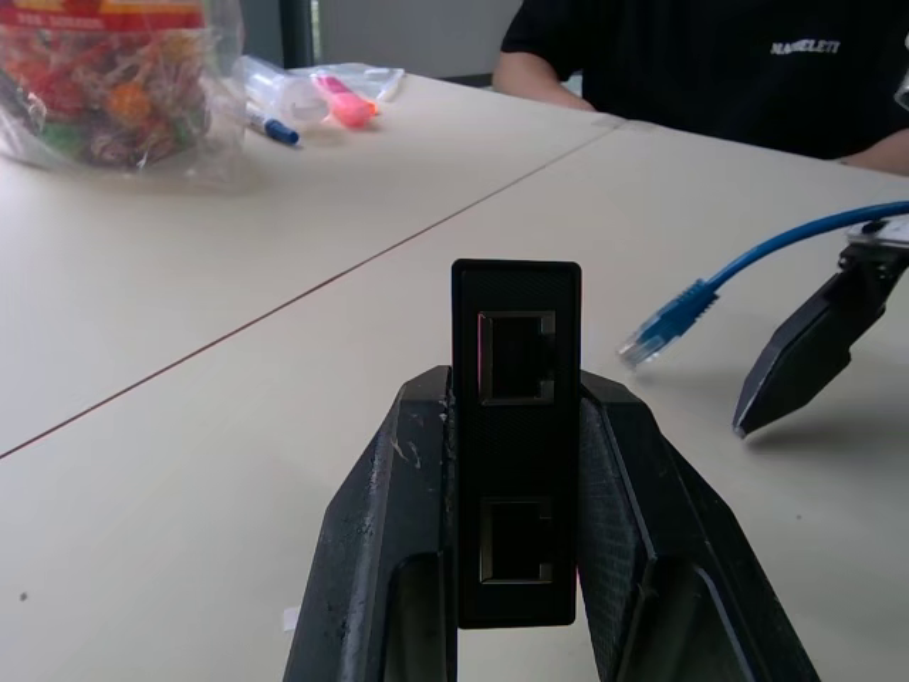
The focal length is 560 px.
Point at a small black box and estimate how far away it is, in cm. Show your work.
Pixel: (517, 426)
Edge pixels: (516, 260), (516, 627)
Size in pixels = 627 − 260 = 367 px
Physical size ≈ 5.3 cm
Depth = focal length × physical size / size in pixels = 560 × 5.3 / 367 = 8.1 cm
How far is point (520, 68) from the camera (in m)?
0.833
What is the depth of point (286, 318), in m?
0.250
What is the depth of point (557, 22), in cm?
81.3
